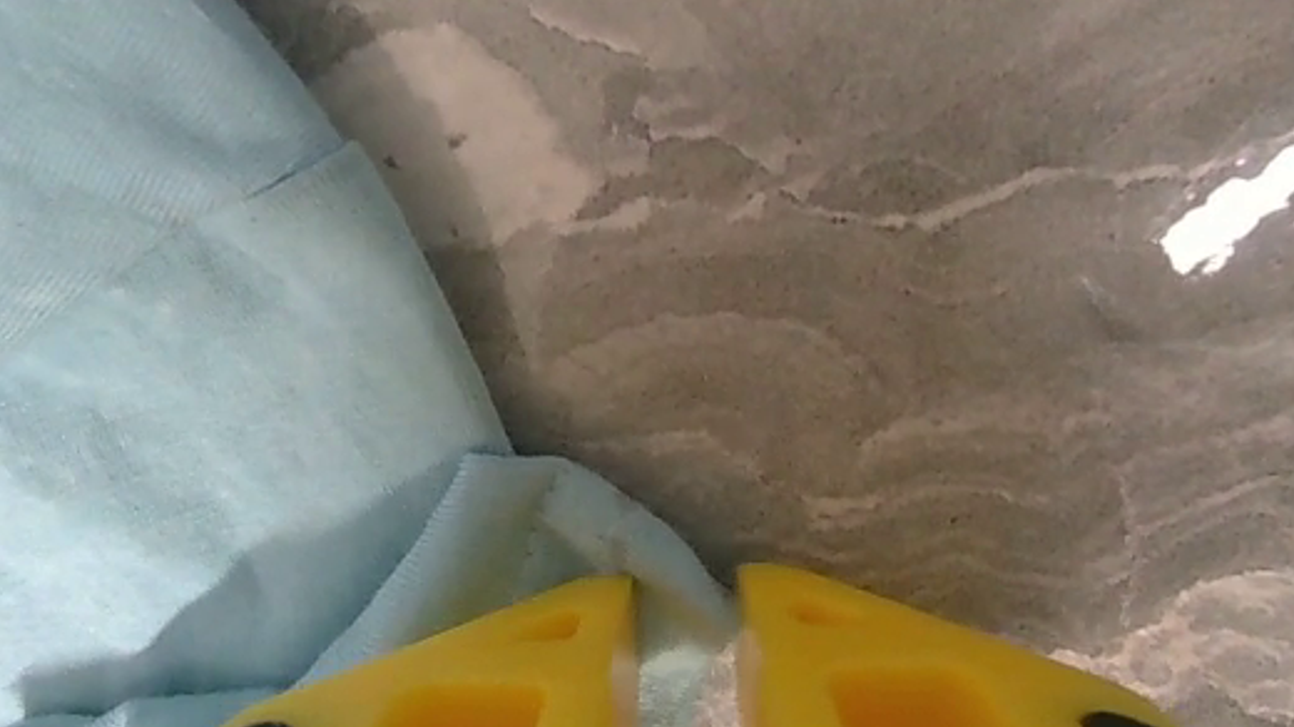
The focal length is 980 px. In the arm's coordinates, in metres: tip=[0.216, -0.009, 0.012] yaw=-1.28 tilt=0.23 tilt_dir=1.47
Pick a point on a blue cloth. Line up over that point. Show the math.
Blue cloth: pixel (200, 469)
Spot straight below the gripper: (686, 615)
Gap right in the picture ≈ -0.048 m
Gap up in the picture ≈ 0.012 m
Picture right, in the arm's axes = (cos(yaw), sin(yaw)) = (cos(-1.28), sin(-1.28)) = (0.287, -0.958)
Picture up, in the arm's axes = (-sin(yaw), cos(yaw)) = (0.958, 0.287)
Move = gap right × picture right + gap up × picture up = -0.048 × (0.287, -0.958) + 0.012 × (0.958, 0.287) = (-0.002, 0.049) m
Goal = tip + move = (0.216, -0.009) + (-0.002, 0.049) = (0.214, 0.040) m
Length of the move = √((-0.002)² + 0.049²) = 0.049 m
Lined up already (within 0.02 m)? 0.049 ≥ 0.02, so no
